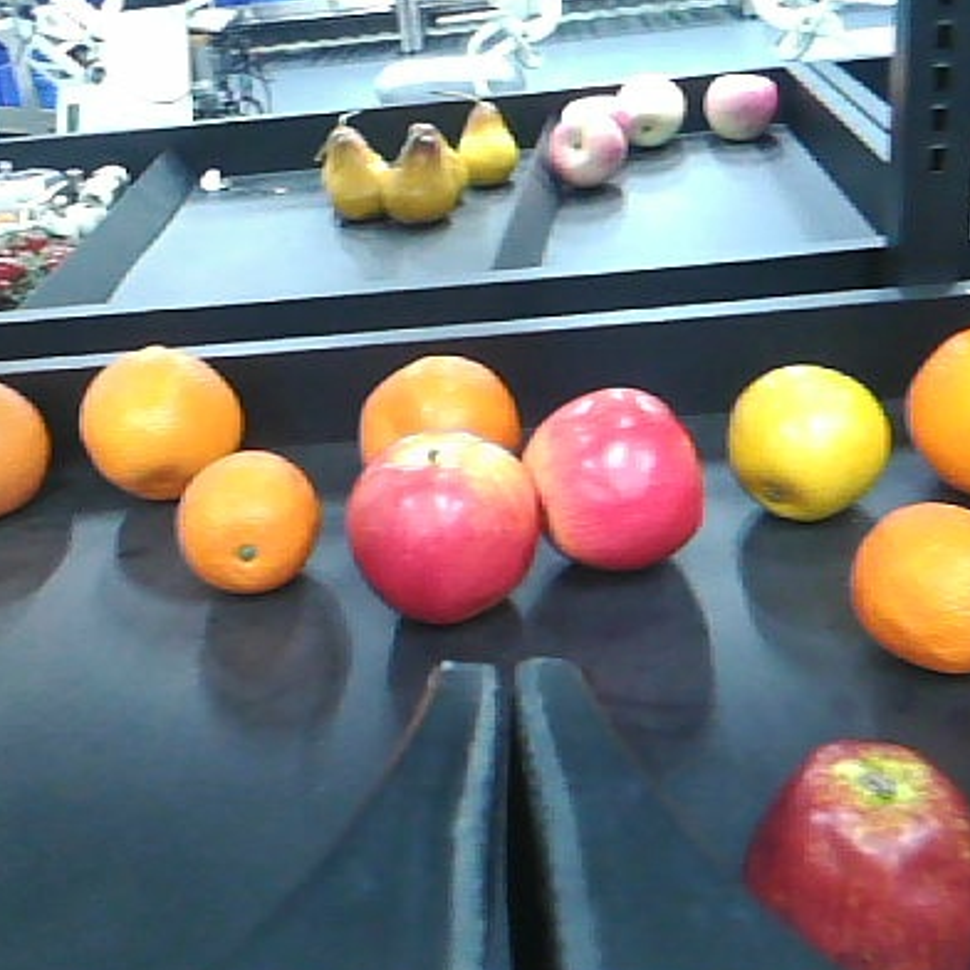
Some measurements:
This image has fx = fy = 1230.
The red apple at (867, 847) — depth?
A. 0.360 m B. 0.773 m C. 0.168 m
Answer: A.
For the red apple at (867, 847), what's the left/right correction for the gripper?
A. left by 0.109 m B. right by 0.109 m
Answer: B.
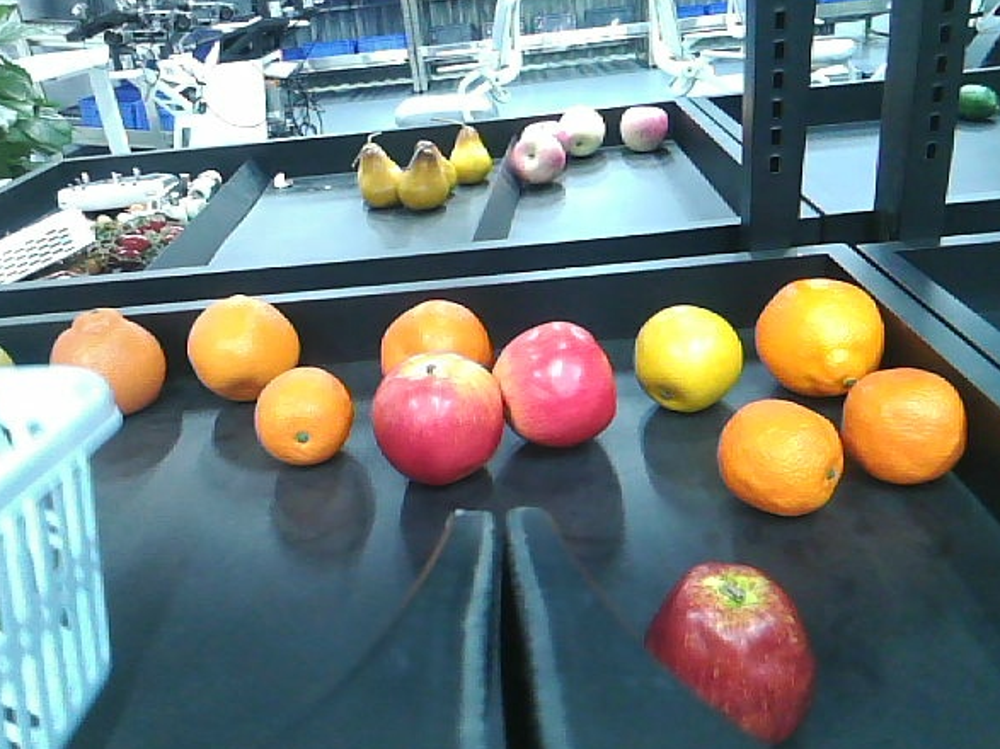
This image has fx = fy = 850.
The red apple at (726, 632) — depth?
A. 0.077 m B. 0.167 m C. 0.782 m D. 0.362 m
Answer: D.
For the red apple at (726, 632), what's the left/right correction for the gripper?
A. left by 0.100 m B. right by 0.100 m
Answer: B.
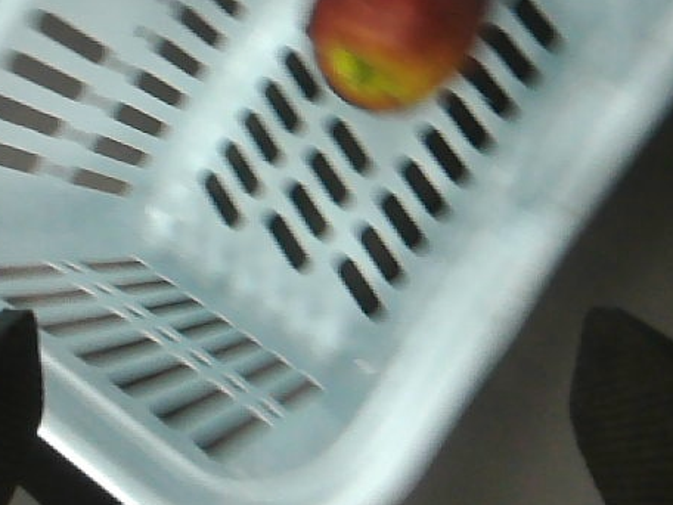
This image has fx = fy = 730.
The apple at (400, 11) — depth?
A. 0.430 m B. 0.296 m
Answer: B.
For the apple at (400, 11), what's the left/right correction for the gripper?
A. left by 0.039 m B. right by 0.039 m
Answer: B.
